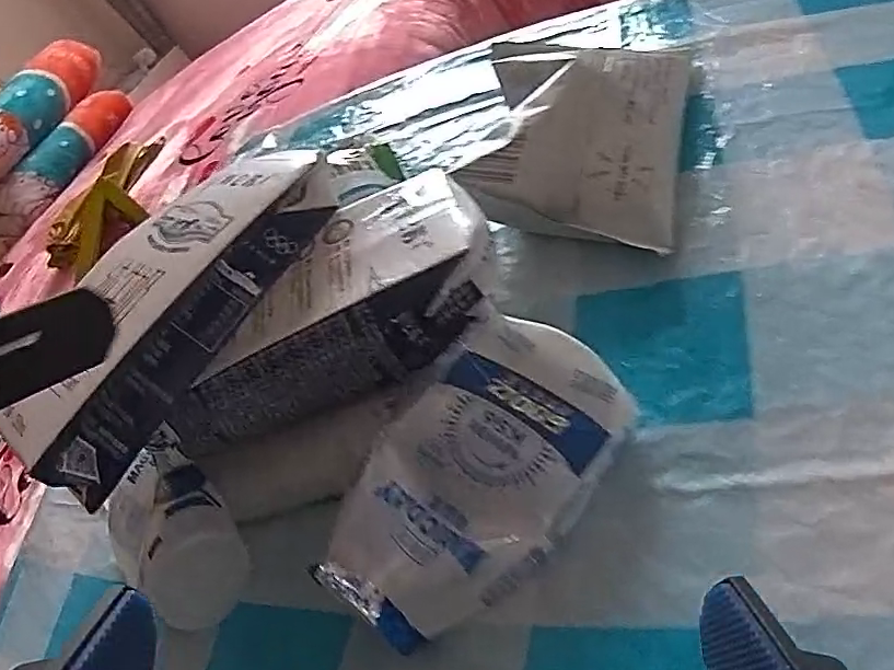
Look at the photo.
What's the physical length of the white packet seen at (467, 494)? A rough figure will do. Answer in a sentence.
A ruler laid along the white packet seen at (467, 494) would read about 92 mm.

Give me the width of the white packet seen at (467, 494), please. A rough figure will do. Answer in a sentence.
Width-wise, the white packet seen at (467, 494) comes in at 53 mm.

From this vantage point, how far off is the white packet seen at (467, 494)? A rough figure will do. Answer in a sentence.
From where the picture was taken, the white packet seen at (467, 494) is about 171 mm away.

